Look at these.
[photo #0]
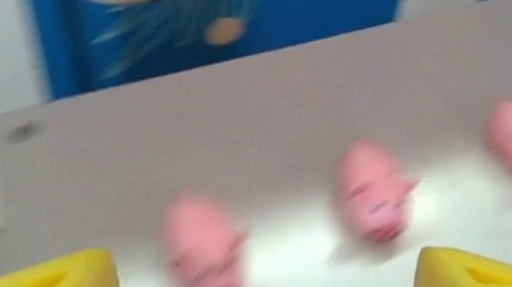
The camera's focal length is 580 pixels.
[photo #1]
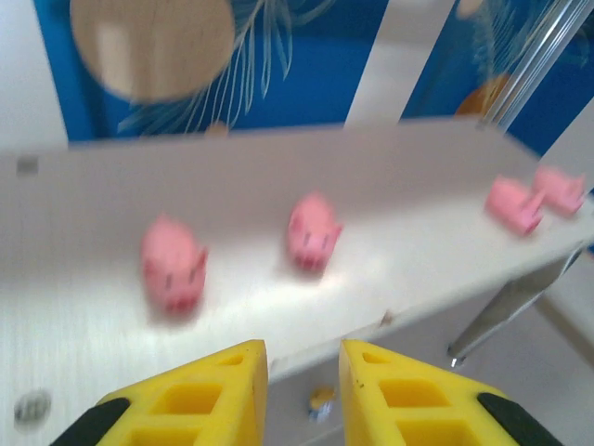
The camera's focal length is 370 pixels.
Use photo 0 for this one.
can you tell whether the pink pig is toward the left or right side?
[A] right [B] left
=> A
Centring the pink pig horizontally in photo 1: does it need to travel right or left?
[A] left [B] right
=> B
